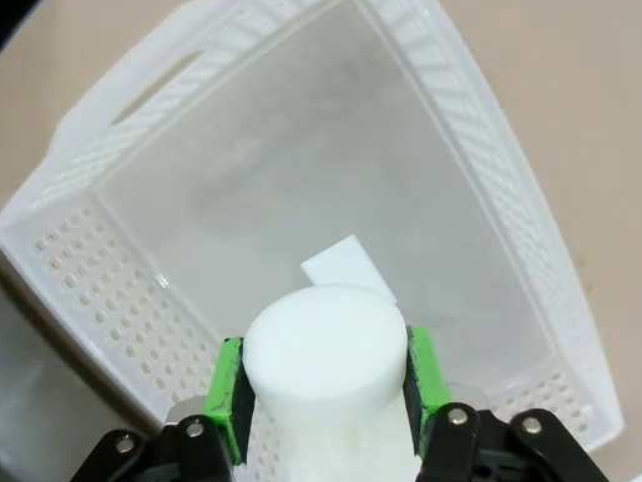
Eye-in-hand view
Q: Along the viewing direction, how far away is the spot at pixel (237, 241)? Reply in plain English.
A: Looks like 25.1 cm.
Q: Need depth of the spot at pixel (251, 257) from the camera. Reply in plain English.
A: Approximately 25.4 cm.
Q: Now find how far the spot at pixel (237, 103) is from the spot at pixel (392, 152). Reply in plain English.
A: 8.3 cm or so.
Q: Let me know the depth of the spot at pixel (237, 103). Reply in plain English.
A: Looks like 22.2 cm.
